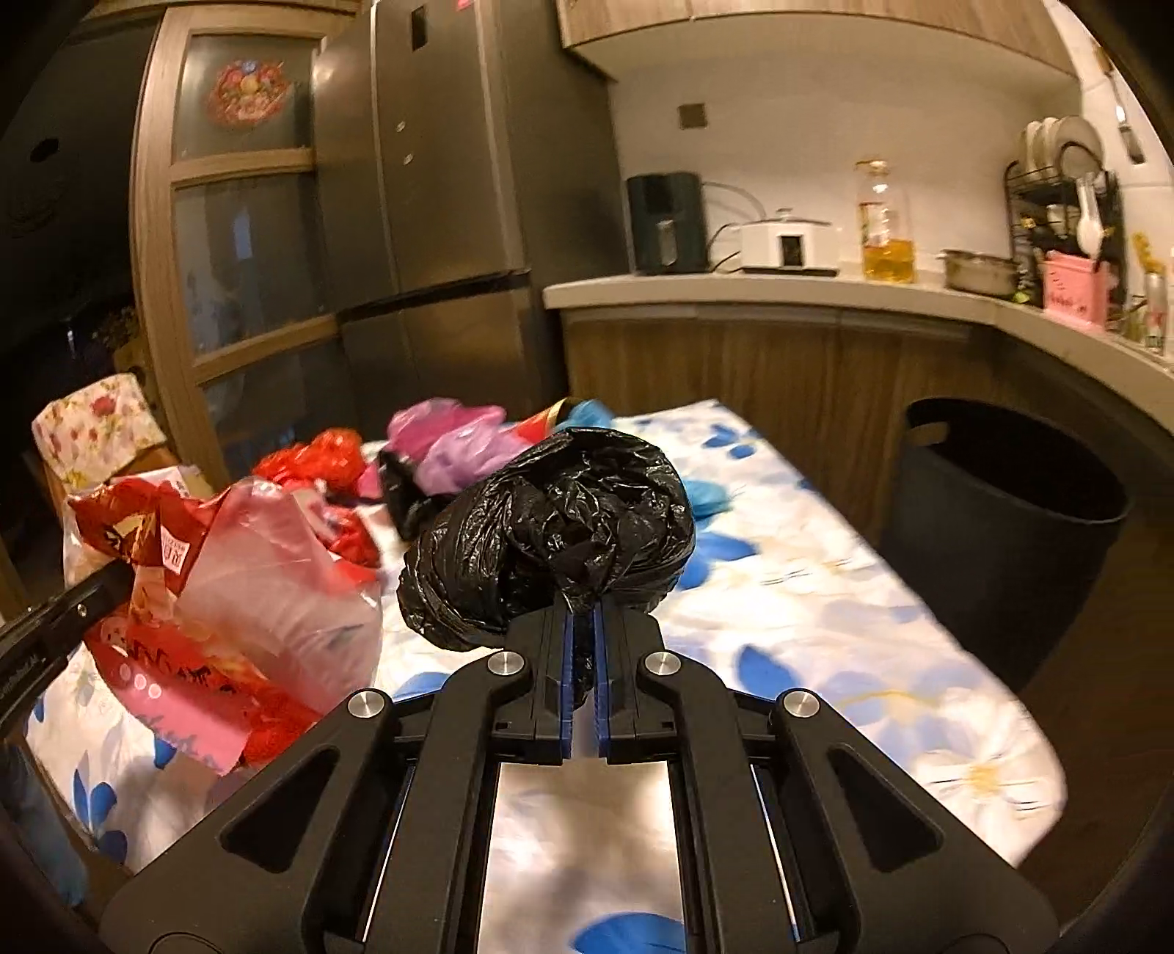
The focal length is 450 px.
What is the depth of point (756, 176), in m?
1.086
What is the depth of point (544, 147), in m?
0.888
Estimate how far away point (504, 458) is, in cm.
30.2
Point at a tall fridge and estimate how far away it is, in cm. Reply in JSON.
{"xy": [467, 144], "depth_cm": 76.2}
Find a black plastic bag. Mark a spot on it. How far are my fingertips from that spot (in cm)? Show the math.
Where the fingertips would meet: at (584, 589), depth ≈ 12.9 cm
Black plastic bag: at (588, 514), depth ≈ 12.2 cm
Forward = object depth − fingertip depth = 12.2 − 12.9 = -0.7 cm
Right of the fingertips ≈ 0.1 cm
Down from the fingertips ≈ -2.3 cm
Distance = √(forward² + right² + down²) = √((-0.7)² + 0.1² + (-2.3)²) = 2.4 cm
